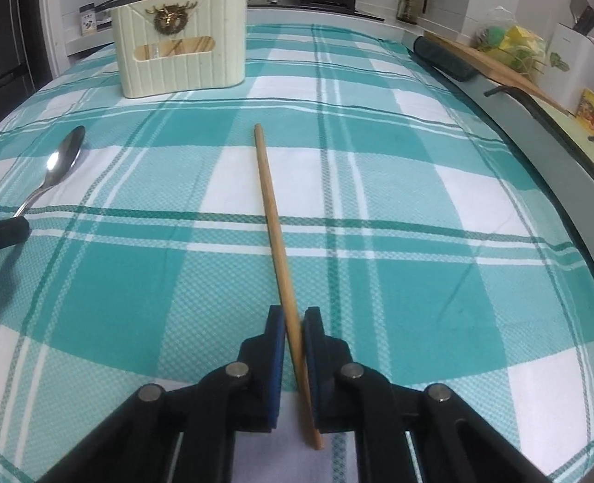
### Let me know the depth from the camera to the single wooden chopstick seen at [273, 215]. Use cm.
16.1 centimetres.

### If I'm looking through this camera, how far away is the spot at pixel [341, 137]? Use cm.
22.8 centimetres.

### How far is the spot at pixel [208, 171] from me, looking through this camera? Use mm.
187 millimetres.

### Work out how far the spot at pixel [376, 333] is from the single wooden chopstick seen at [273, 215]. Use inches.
3.4 inches.

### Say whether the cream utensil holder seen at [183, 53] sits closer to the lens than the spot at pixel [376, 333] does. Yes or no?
No.

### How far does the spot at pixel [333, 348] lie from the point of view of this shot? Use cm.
9.0 centimetres.

